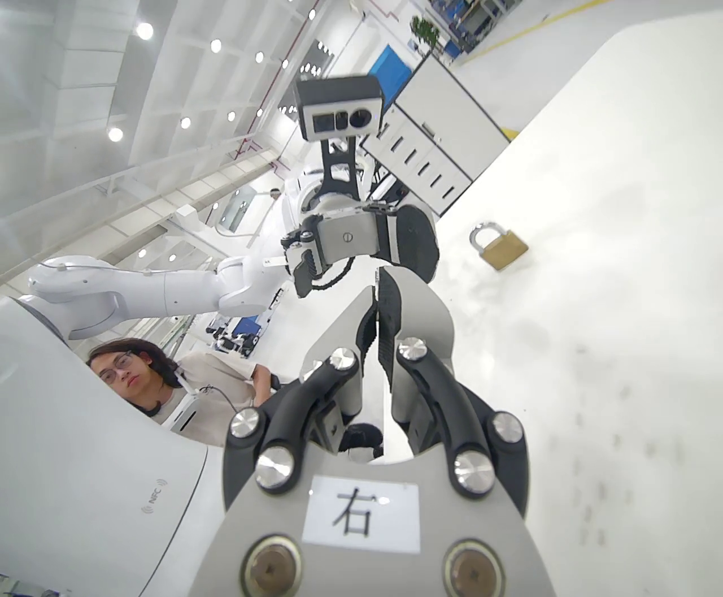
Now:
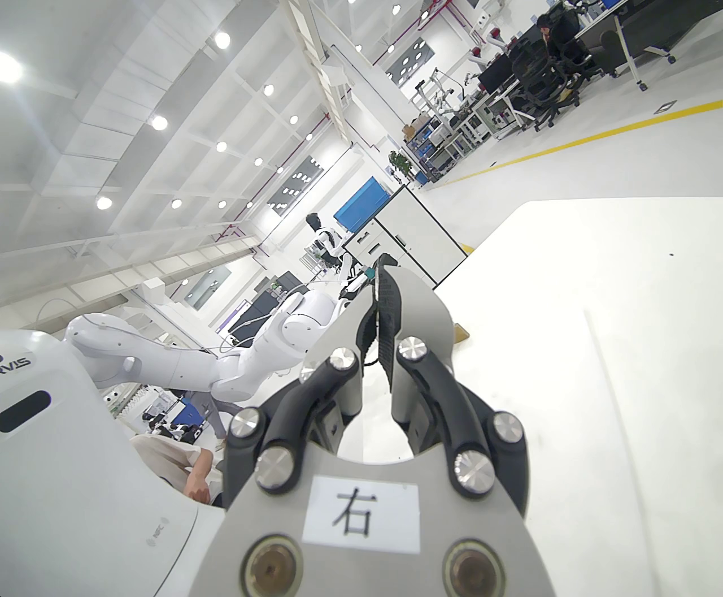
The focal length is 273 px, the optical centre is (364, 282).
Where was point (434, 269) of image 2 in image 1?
[470, 162]
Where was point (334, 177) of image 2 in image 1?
[348, 63]
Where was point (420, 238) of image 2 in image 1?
[452, 125]
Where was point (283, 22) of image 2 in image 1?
out of view
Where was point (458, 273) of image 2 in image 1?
[515, 150]
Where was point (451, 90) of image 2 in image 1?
out of view
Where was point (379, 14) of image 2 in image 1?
out of view
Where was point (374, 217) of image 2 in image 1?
[394, 102]
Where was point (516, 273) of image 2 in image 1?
[625, 136]
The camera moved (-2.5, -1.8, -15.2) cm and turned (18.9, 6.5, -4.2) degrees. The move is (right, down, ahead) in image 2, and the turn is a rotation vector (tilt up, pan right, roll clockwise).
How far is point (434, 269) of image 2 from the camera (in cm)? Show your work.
In image 1: (470, 162)
Lens distortion: small
With the camera's turn undone = (470, 162) rotated by (-18.9, -6.5, 4.2) degrees = (433, 267)
Shift in y = 267 − 269 = -2 px, too small to triangulate
Depth ≈ 234.4 cm
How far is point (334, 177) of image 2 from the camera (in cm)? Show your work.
In image 1: (348, 63)
Lens distortion: small
With the camera's turn undone = (348, 63) rotated by (-18.9, -6.5, 4.2) degrees = (332, 181)
Shift in y = 181 − 177 = 4 px, too small to triangulate
Depth ≈ 571.3 cm
